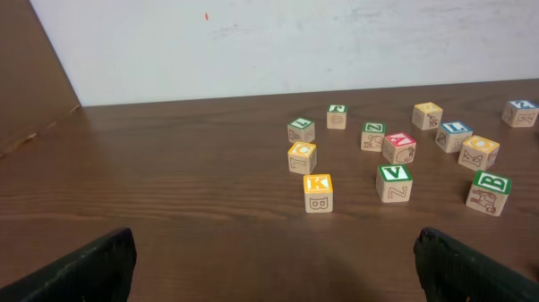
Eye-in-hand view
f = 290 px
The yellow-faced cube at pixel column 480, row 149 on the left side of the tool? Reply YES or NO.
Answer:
NO.
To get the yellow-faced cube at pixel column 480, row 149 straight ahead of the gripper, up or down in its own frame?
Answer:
It's down.
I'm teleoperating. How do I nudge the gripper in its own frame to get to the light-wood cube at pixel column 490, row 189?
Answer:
Go 21.3 centimeters right, 9.4 centimeters down and 16.2 centimeters forward.
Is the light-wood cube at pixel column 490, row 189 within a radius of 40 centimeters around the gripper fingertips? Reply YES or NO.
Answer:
YES.
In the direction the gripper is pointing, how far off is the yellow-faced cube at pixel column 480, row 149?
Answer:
Close to 22.9 centimeters.
